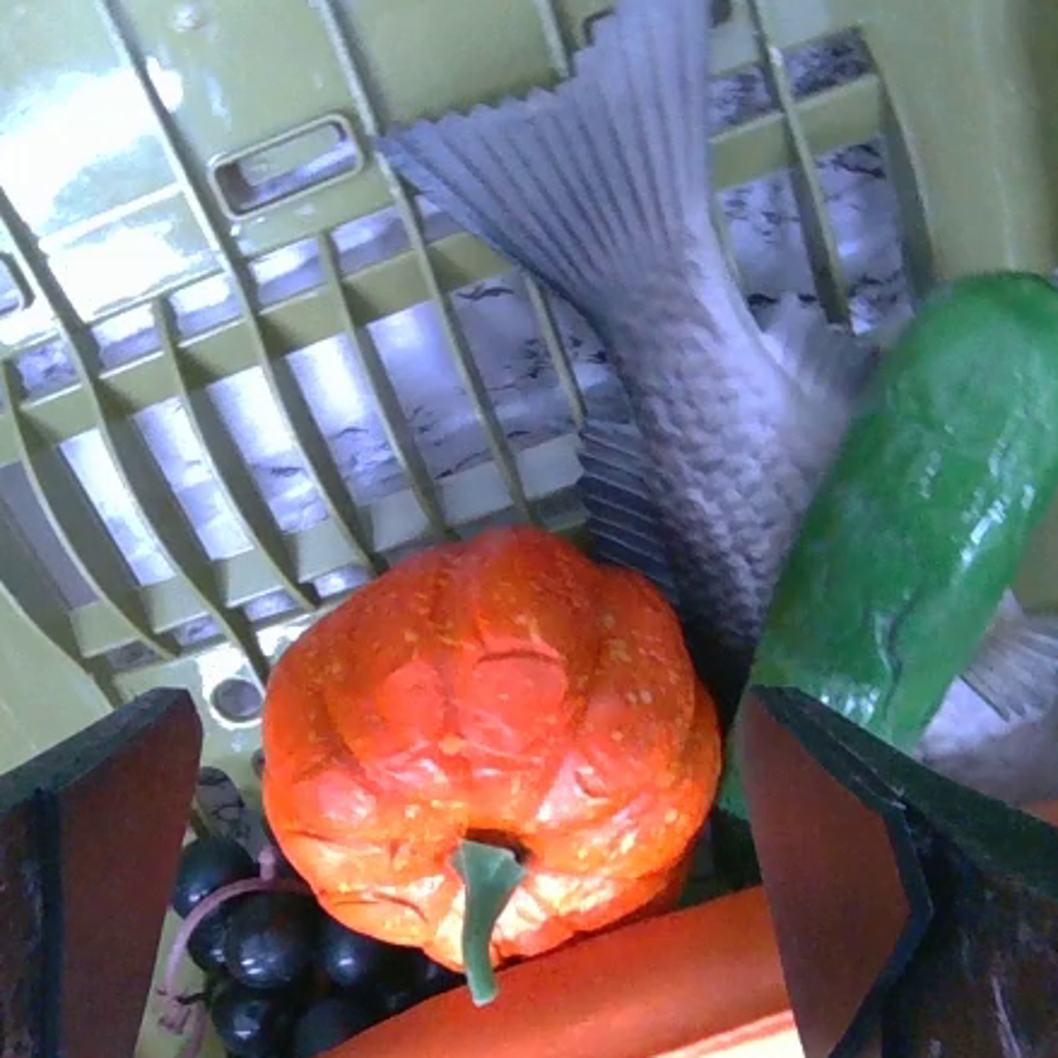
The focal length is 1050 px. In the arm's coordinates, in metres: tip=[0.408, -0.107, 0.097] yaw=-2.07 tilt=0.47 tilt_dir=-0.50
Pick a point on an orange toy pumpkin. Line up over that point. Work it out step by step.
Orange toy pumpkin: at (492, 748)
Spot straight below the gripper: (472, 679)
Error right in the image ~ 0.003 m
Error up in the image ~ -0.010 m
Image right, in the arm's axes = (cos(yaw), sin(yaw)) = (cos(-2.07), sin(-2.07)) = (-0.479, -0.878)
Image up, in the arm's axes = (-sin(yaw), cos(yaw)) = (0.878, -0.479)
Move = error right * image right + error up * image up = 0.003 * (-0.479, -0.878) + (-0.010) * (0.878, -0.479) = (-0.010, 0.002) m
Goal = tip + move = (0.408, -0.107) + (-0.010, 0.002) = (0.398, -0.105) m
Distance to move = sqrt((-0.010)**2 + 0.002**2) = 0.010 m
Lined up before moving (within 0.02 m)? 0.010 < 0.02, so yes
